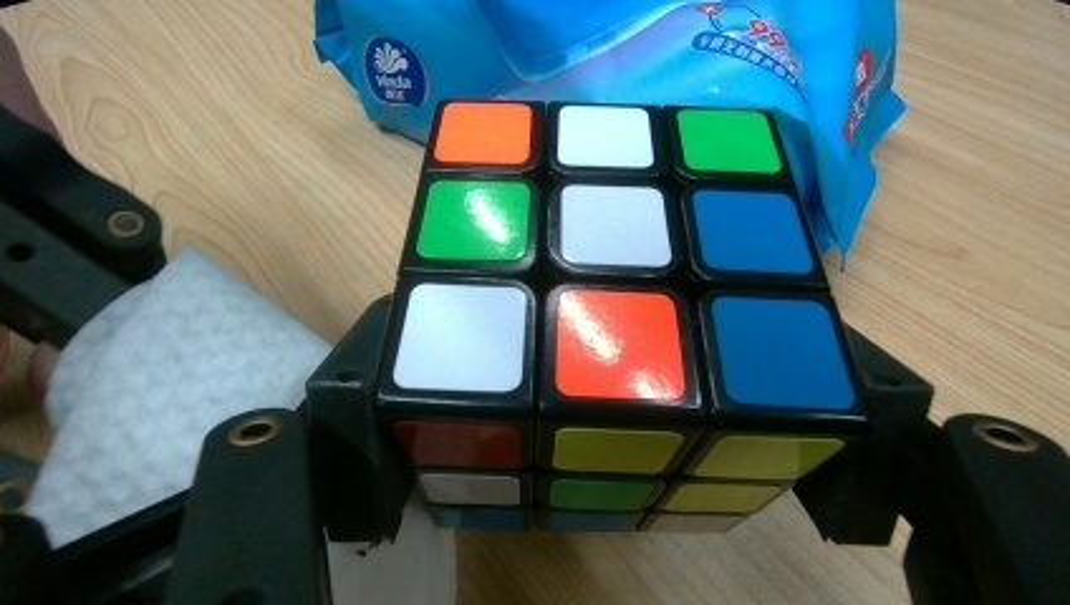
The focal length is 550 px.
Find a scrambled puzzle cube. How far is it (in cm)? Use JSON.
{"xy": [619, 381], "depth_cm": 5.5}
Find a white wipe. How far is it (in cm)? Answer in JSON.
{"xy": [190, 354], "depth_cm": 7.7}
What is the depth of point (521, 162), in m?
0.074
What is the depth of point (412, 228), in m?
0.067
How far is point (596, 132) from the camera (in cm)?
7.7
